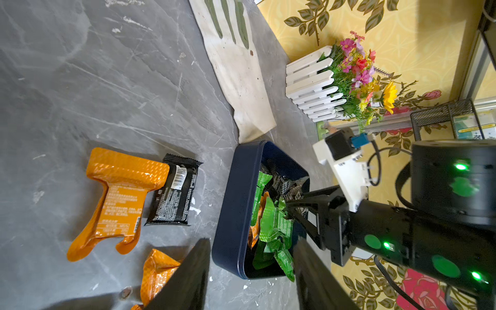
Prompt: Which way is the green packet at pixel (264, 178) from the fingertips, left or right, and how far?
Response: Around 0.027 meters right.

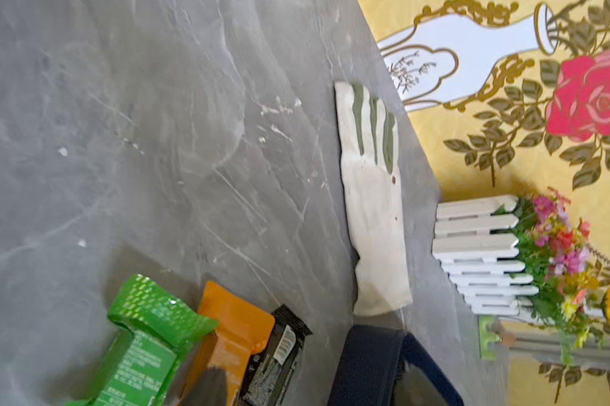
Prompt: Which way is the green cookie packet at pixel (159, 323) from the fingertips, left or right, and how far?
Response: Around 0.086 meters left.

